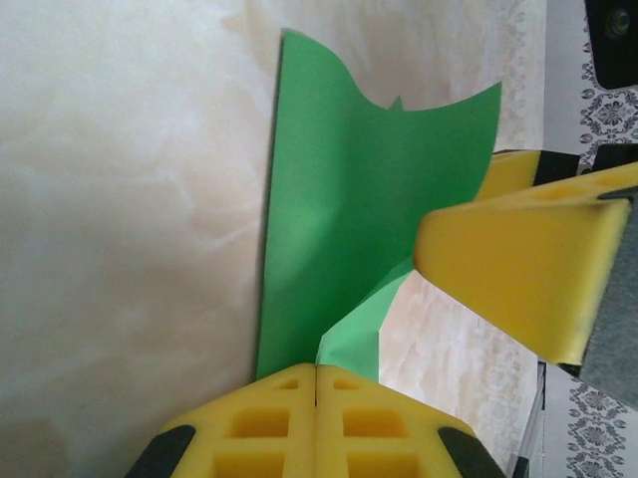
> Point (440, 86) — depth (mm)?
186 millimeters.
> How far off is point (440, 86) from point (433, 388) (mm)?
148 millimeters.
> Compute the norm of the vector from point (209, 234) to point (426, 455). Give it in mm.
55 millimeters.
> For this image, determine the depth of point (426, 455). Give it in mm.
57 millimeters.
> Check if point (589, 253) is closer to camera than point (323, 60).
Yes.
> What distance is point (209, 234) from the camera at (mm)?
81 millimeters.
> Give the depth of point (433, 388) relative to the camera. Give it in mm.
196 millimeters.
